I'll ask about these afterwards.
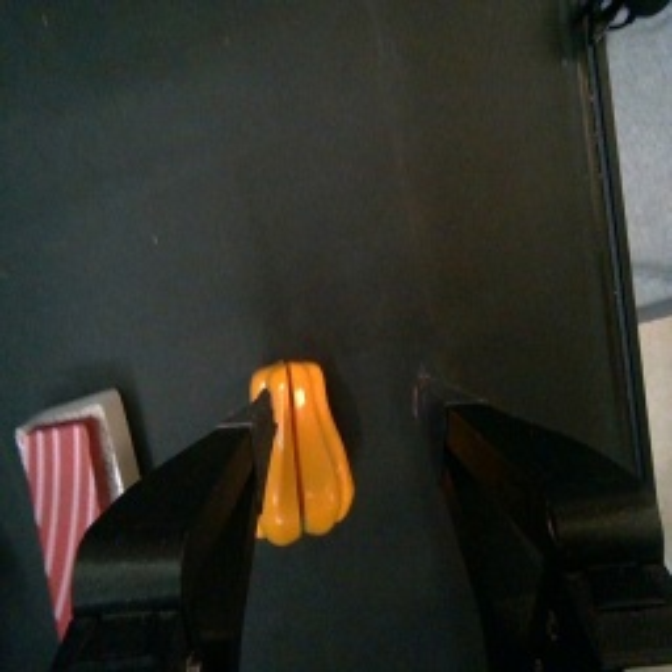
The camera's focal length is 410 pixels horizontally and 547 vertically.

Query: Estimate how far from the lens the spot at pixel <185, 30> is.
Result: Around 173mm
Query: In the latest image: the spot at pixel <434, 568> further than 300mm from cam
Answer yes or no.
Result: No
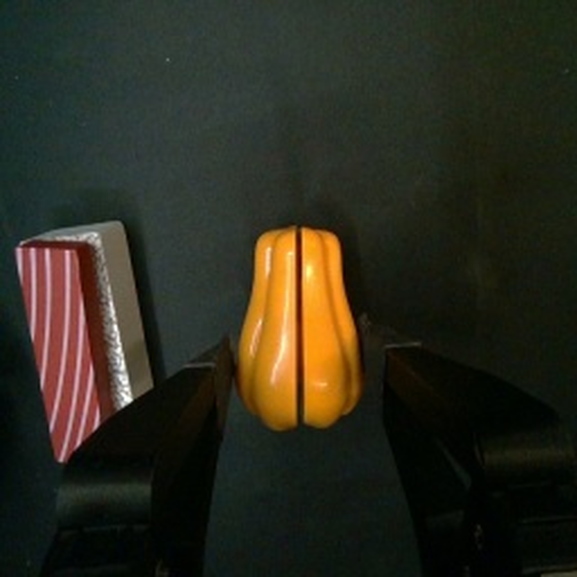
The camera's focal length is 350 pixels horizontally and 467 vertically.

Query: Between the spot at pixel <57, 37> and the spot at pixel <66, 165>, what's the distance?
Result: Around 38mm
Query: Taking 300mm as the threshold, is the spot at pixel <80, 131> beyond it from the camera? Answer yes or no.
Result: No
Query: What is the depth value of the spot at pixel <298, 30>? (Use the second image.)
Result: Around 133mm
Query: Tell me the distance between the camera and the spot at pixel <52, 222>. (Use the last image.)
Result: Around 160mm
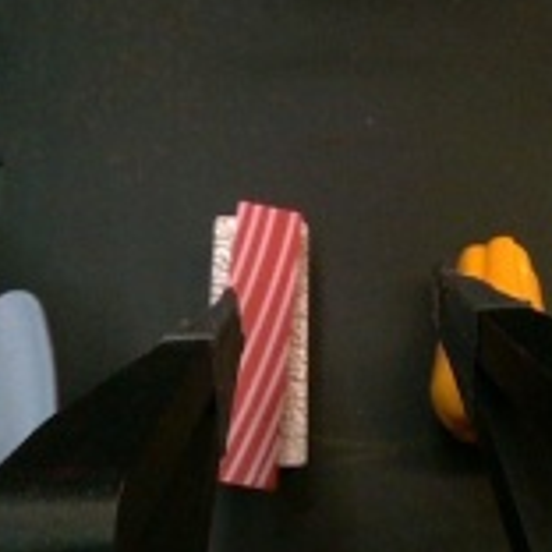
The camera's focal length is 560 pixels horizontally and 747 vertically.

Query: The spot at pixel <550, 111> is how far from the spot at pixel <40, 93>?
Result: Around 205mm
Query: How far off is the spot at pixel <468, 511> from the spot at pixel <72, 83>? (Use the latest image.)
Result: Around 190mm
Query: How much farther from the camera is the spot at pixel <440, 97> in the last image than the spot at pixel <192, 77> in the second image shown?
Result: 79mm
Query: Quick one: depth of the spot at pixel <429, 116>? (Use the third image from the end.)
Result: Around 191mm
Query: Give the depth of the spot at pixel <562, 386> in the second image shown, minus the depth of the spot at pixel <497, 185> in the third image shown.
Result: -59mm
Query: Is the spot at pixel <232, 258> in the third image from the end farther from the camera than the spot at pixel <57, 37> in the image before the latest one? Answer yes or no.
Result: Yes
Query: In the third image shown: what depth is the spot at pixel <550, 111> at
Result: Around 219mm
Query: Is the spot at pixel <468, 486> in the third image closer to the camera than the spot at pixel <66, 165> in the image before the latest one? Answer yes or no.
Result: No
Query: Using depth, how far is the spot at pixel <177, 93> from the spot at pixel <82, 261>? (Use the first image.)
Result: Around 71mm
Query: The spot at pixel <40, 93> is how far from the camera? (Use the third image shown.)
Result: Around 218mm
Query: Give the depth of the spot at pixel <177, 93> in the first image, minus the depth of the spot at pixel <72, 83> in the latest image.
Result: -41mm
